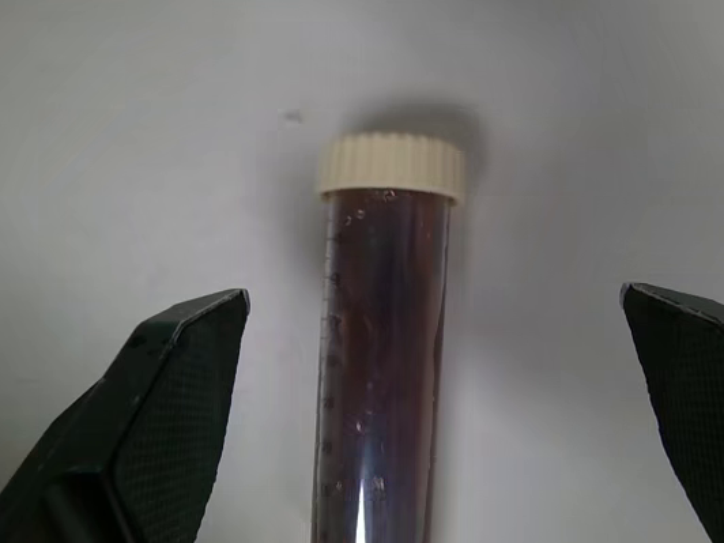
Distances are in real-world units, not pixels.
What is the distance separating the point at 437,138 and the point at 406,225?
3.5 cm

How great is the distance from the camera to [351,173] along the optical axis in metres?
0.119

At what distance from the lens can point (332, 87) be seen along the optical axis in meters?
0.144

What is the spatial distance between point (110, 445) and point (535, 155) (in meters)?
0.117

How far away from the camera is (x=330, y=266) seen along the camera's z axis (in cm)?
12.3

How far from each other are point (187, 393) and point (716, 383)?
0.238 feet

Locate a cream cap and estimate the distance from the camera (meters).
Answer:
[392,165], 0.118 meters

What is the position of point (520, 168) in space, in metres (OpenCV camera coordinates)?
(0.041, -0.027, 0.137)

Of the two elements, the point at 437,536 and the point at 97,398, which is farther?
the point at 437,536

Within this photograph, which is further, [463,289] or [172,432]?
[463,289]

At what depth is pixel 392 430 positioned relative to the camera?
12.0 centimetres

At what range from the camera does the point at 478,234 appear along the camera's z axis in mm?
136

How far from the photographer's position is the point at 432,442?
12.6cm

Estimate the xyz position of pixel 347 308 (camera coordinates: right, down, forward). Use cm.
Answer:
(-0.3, 0.8, 12.0)

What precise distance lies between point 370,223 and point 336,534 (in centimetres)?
7.0

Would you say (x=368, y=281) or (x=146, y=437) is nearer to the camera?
(x=146, y=437)

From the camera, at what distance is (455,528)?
13.2 cm

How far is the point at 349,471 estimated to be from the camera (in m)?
0.121
